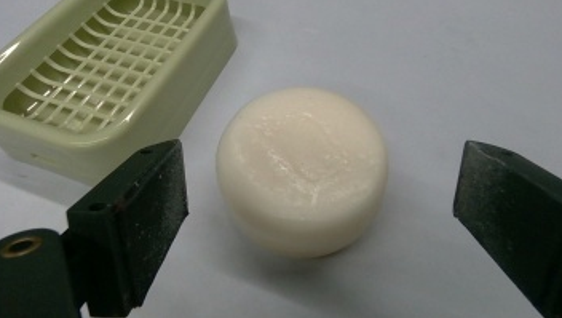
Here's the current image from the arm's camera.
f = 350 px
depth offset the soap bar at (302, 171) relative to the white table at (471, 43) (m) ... -0.085
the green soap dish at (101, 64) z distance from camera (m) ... 0.181
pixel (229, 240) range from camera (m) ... 0.148
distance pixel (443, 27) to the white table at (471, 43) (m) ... 0.021
